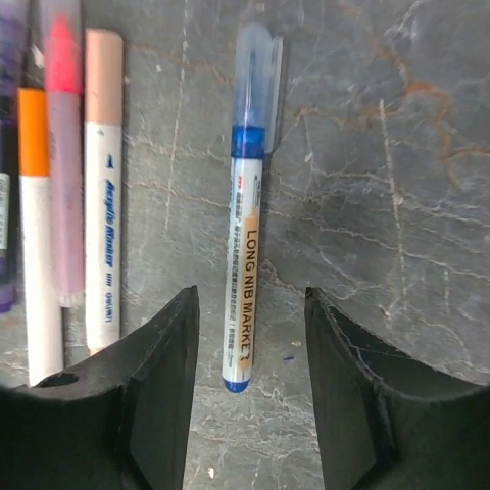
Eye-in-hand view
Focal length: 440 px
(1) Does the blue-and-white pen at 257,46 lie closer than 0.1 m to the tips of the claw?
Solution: yep
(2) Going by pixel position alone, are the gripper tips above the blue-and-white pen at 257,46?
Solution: Nope.
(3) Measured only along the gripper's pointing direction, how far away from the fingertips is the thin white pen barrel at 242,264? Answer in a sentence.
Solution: Along the tool axis, the thin white pen barrel at 242,264 sits beyond the tool tip by 15 mm.
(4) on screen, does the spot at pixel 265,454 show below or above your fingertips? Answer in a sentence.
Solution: The spot at pixel 265,454 appears below the fingertips in the photo.
